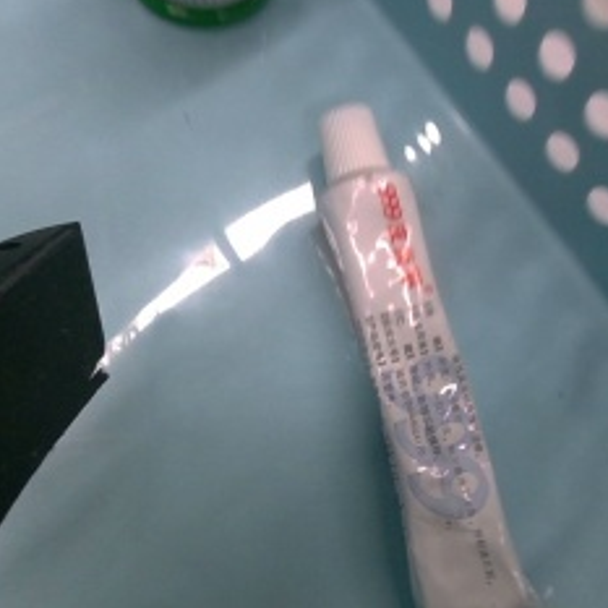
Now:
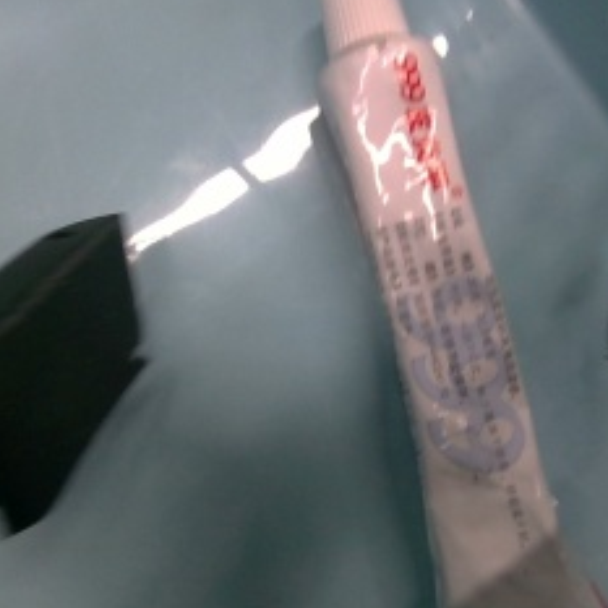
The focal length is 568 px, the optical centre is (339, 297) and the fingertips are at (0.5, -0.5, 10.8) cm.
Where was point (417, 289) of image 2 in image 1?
[398, 366]
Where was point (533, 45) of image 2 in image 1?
[489, 172]
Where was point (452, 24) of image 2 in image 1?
[424, 156]
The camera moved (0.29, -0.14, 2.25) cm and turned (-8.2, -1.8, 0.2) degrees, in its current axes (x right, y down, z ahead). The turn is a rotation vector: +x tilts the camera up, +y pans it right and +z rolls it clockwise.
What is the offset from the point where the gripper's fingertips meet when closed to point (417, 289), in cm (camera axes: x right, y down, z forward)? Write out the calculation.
In image 1: (398, 366)
Lens distortion: small
Corrected for the turn = (398, 366) rotated by (8.2, 1.8, -0.2) degrees = (416, 284)
Parallax in y = 284 − 289 = -5 px, too small to triangulate
Depth ≈ 9.0 cm
Right of the camera = (x − centre x) × depth ÷ focal length = (417 − 339) × 9.0 ÷ 568 = 1.2 cm
Down from the camera = (y − centre y) × depth ÷ focal length = (289 − 297) × 9.0 ÷ 568 = -0.1 cm
Offset = (right, down, depth) − fingertips = (1.2, -0.1, 9.0) − (0.5, -0.5, 10.8) = (0.7, 0.4, -1.8) cm
Is that point where the fingertips would close? yes
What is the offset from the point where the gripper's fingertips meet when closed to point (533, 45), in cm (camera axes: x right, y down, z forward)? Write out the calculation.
In image 1: (489, 172)
Lens distortion: small
Corrected for the turn = (489, 172) rotated by (8.2, 1.8, -0.2) degrees = (515, 81)
Parallax in y = 81 − 45 = 36 px
Pixels from centre = 81 − 297 = -216 px
Depth = (focal length × move down − pixels from centre × move ahead) ÷ parallax = (568 × (-0.14) − (-216) × 2.25) ÷ 36 = (-79.52 − (-486)) ÷ 36 = 406.48 ÷ 36 = 11.3 cm
Right of the camera = (x − centre x) × depth ÷ focal length = (533 − 339) × 11.3 ÷ 568 = 3.9 cm
Down from the camera = (y − centre y) × depth ÷ focal length = (45 − 297) × 11.3 ÷ 568 = -5.0 cm
Offset = (right, down, depth) − fingertips = (3.9, -5.0, 11.3) − (0.5, -0.5, 10.8) = (3.4, -4.5, 0.5) cm
Is that point where the fingertips would close? no
